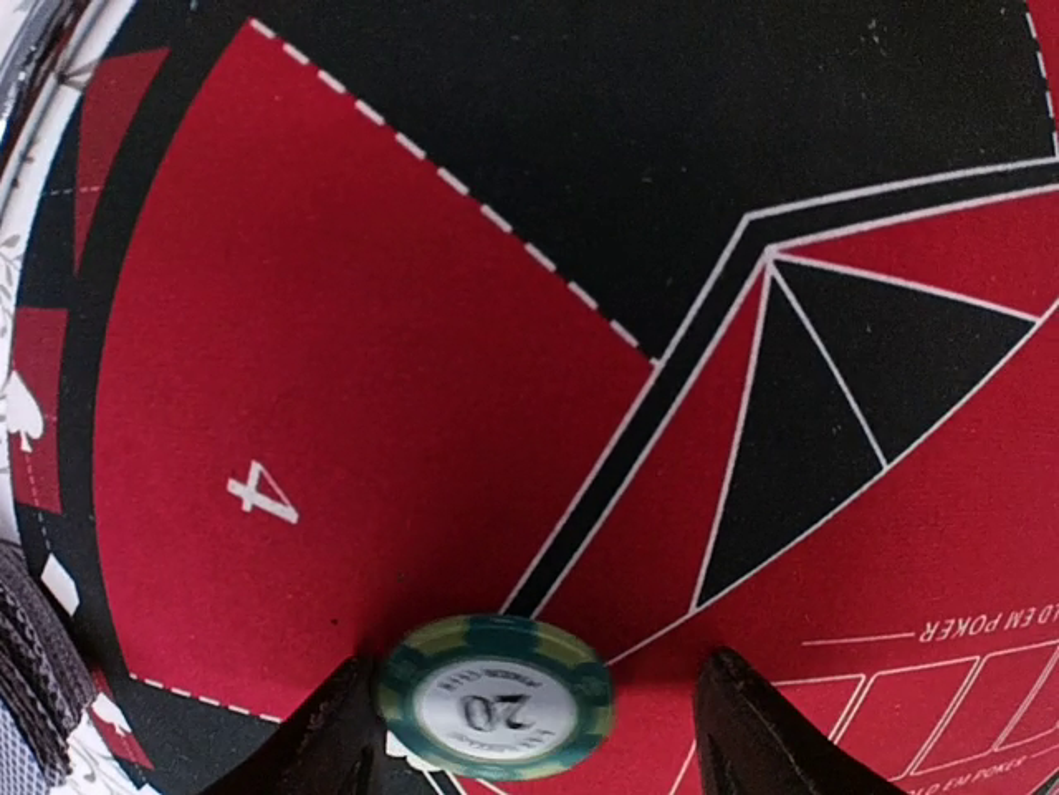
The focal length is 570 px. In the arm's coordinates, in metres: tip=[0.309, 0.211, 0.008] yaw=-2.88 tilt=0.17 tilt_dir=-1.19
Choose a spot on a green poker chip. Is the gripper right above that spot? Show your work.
Green poker chip: at (492, 719)
Where the gripper would land: (539, 682)
Offset right in the picture ≈ -0.008 m
Offset up in the picture ≈ 0.001 m
Picture right, in the arm's axes = (cos(yaw), sin(yaw)) = (cos(-2.88), sin(-2.88)) = (-0.966, -0.259)
Picture up, in the arm's axes = (-sin(yaw), cos(yaw)) = (0.259, -0.966)
Move = offset right × picture right + offset up × picture up = -0.008 × (-0.966, -0.259) + 0.001 × (0.259, -0.966) = (0.008, 0.001) m
Goal = tip + move = (0.309, 0.211) + (0.008, 0.001) = (0.317, 0.212) m
Distance to move = √(0.008² + 0.001²) = 0.008 m
Lined up (within 0.02 m)? 0.008 < 0.02, so yes
